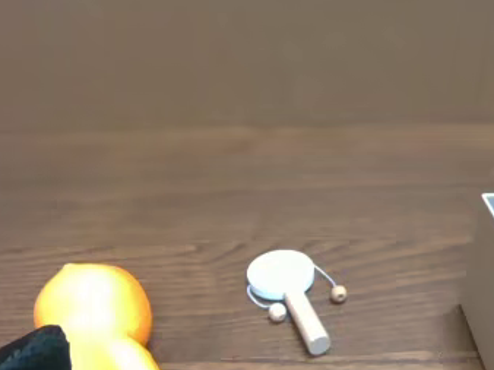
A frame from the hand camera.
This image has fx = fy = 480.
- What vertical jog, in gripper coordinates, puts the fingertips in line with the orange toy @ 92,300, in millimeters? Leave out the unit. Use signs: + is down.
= 102
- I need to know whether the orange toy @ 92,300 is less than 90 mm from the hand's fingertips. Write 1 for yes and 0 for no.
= 0
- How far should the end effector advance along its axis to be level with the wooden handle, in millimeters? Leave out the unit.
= 153
